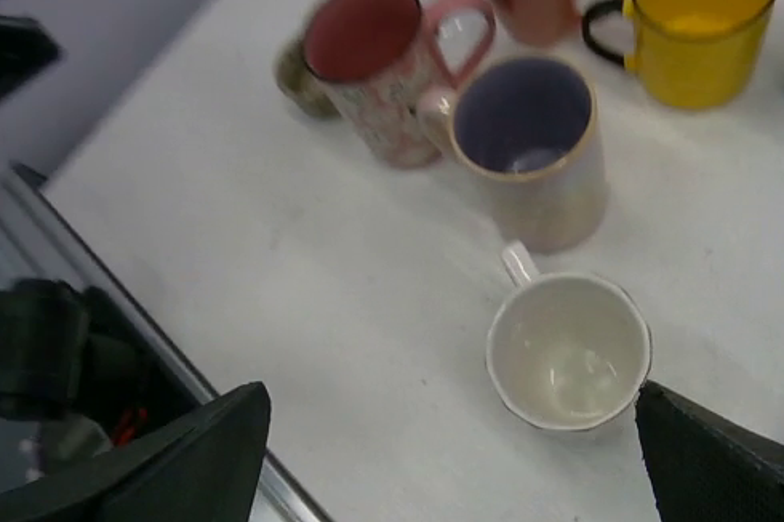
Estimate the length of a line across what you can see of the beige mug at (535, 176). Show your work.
Physical span ≈ 13.0 cm
Opposite edges: (490, 66), (565, 247)
Apparent span = √((565 − 490)² + (247 − 66)²) = 196 px
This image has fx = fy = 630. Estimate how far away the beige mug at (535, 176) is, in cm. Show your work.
Distance = focal length × physical span / apparent span = 630 × 13.0 / 196 = 41.8 cm
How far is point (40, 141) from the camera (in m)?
0.635
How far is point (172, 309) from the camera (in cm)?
53.5
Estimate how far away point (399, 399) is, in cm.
45.5
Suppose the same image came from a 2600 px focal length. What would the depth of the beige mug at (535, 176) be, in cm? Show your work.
Distance = focal length × physical span / apparent span = 2600 × 13.0 / 196 = 172.4 cm
